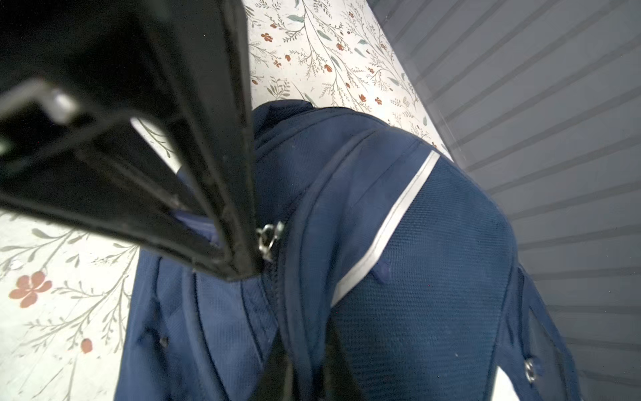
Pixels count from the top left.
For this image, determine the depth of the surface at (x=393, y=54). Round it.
51 centimeters.
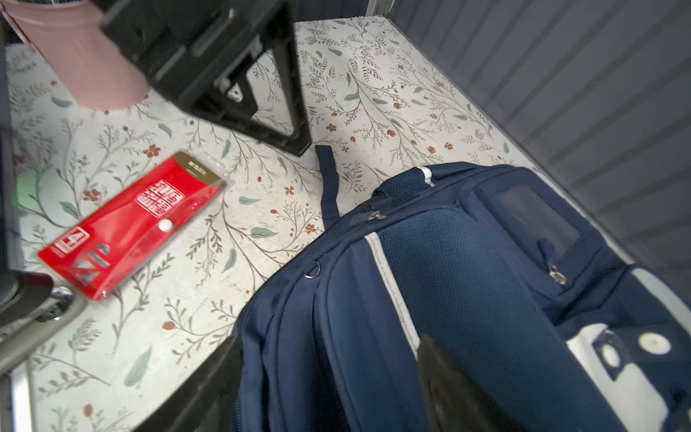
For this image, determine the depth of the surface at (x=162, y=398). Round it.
20 centimeters.
